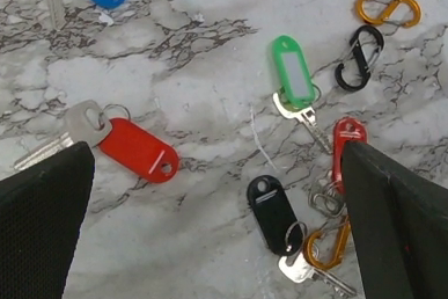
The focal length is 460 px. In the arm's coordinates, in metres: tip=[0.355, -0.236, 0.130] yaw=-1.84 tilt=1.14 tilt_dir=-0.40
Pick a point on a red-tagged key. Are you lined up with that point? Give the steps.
Red-tagged key: at (131, 146)
Spot straight below the gripper: (171, 175)
Gap right in the picture ~ -0.022 m
Gap up in the picture ~ 0.016 m
Picture right, in the arm's axes = (cos(yaw), sin(yaw)) = (cos(-1.84), sin(-1.84)) = (-0.266, -0.964)
Picture up, in the arm's axes = (-sin(yaw), cos(yaw)) = (0.964, -0.266)
Move = gap right * picture right + gap up * picture up = -0.022 * (-0.266, -0.964) + 0.016 * (0.964, -0.266) = (0.021, 0.017) m
Goal = tip + move = (0.355, -0.236) + (0.021, 0.017) = (0.376, -0.219) m
Length of the move = sqrt(0.021**2 + 0.017**2) = 0.027 m
Lined up (within 0.02 m)? 0.027 >= 0.02, so no
